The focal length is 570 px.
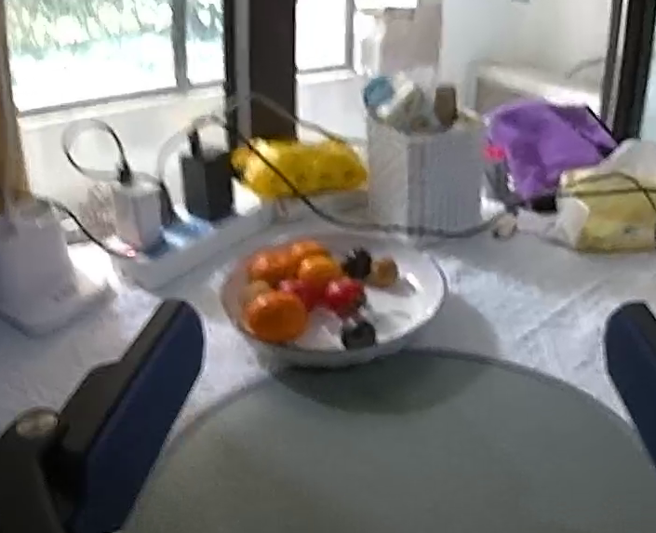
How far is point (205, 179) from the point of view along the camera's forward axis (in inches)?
21.30

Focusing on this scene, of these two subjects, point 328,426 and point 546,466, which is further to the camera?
point 328,426

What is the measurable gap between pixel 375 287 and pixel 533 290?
0.140m

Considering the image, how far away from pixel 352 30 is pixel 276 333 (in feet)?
6.929

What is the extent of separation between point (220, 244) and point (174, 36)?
32.1cm

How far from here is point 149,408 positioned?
10.2cm

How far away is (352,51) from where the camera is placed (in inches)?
91.05

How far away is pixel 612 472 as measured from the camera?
12.03 inches

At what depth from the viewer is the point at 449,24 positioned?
7.361 ft

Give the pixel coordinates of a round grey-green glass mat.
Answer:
[404,526]

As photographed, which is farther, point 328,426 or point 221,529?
point 328,426

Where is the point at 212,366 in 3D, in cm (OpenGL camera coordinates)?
(-8.7, -7.7, -41.9)

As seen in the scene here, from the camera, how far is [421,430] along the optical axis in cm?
35.6

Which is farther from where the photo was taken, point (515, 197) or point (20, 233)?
point (515, 197)

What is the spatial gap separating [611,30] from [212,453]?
1.134m

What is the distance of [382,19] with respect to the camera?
2.189m

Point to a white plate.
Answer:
[418, 302]

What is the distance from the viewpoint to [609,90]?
1075 mm

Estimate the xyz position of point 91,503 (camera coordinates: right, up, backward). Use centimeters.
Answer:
(-3.8, -3.9, -8.0)
